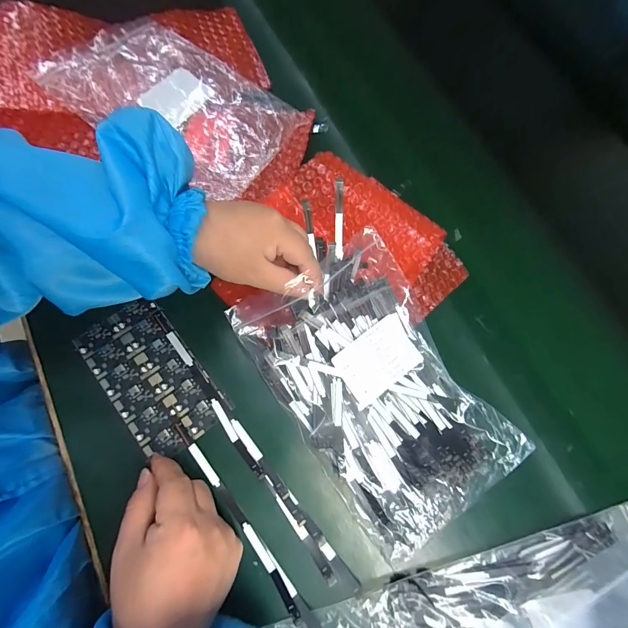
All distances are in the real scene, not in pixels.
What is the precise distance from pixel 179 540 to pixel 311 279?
187 mm

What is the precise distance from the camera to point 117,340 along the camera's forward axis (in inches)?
11.40

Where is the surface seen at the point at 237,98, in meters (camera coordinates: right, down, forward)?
(-0.083, -0.234, 0.359)

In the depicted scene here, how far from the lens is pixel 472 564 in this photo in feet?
0.840

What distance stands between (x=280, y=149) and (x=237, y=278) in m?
0.187

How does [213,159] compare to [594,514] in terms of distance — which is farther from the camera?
[213,159]

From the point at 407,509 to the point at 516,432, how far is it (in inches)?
4.40

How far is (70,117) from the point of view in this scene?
0.336 metres

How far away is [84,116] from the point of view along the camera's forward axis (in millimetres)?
337

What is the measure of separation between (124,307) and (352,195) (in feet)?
0.755

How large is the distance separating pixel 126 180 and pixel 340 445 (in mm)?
235

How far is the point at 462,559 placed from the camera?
0.257 meters

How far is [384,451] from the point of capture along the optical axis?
0.273 m

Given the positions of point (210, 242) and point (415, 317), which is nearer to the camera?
point (210, 242)

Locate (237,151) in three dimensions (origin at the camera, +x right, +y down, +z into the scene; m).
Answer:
(-0.080, -0.170, 0.347)

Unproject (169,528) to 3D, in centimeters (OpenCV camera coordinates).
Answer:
(-8.8, 13.1, 20.2)

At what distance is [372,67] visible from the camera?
3.945ft

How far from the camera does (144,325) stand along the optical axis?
294 millimetres

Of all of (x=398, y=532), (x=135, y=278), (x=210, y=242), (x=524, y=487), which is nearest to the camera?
(x=135, y=278)

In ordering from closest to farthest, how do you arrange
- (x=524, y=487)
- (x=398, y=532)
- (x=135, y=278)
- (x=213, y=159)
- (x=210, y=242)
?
1. (x=135, y=278)
2. (x=210, y=242)
3. (x=398, y=532)
4. (x=524, y=487)
5. (x=213, y=159)

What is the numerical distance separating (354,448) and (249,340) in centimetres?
12.3

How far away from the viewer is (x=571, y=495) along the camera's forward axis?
27.2cm

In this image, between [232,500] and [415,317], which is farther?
[415,317]
